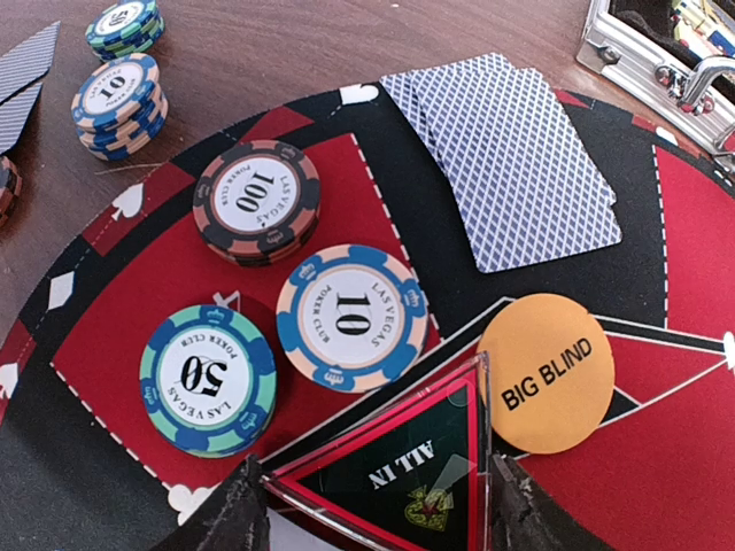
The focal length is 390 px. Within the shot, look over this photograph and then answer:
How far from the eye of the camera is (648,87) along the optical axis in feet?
0.477

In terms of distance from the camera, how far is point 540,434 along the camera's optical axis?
99 mm

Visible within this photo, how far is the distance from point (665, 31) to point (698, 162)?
0.299 feet

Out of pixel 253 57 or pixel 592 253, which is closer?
pixel 592 253

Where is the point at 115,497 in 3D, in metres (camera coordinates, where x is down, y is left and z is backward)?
(0.070, 0.080, -0.088)

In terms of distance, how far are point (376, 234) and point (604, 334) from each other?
8.0 centimetres

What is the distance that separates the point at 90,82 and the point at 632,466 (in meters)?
0.249

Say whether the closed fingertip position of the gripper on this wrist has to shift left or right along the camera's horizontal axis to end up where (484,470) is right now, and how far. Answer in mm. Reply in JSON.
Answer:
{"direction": "right", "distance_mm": 28}

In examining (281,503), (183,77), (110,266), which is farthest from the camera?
(183,77)

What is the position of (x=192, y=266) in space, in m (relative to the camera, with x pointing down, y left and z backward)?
(-0.002, 0.057, -0.114)

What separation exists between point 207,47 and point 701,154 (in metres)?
0.252

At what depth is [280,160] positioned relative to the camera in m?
0.116

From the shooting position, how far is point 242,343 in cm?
9.7

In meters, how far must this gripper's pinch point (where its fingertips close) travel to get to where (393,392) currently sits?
0.025

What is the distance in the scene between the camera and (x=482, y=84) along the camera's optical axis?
14.3 cm

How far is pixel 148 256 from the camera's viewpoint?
0.114 metres

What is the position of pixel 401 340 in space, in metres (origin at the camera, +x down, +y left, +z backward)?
(0.018, -0.007, -0.100)

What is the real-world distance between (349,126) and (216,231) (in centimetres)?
6.1

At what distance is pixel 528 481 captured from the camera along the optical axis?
74 mm

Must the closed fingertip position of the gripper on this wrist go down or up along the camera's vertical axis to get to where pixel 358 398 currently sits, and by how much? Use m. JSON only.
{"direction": "up", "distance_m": 0.020}

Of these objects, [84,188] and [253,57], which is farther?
[253,57]

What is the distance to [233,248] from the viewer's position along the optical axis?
0.106 metres

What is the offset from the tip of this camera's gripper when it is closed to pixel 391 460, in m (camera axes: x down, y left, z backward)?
(-0.005, -0.003, -0.001)

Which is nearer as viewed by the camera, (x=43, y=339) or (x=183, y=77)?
(x=43, y=339)

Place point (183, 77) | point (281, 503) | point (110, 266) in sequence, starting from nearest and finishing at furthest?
1. point (281, 503)
2. point (110, 266)
3. point (183, 77)

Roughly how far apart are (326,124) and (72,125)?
0.123 m

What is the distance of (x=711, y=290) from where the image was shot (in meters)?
0.121
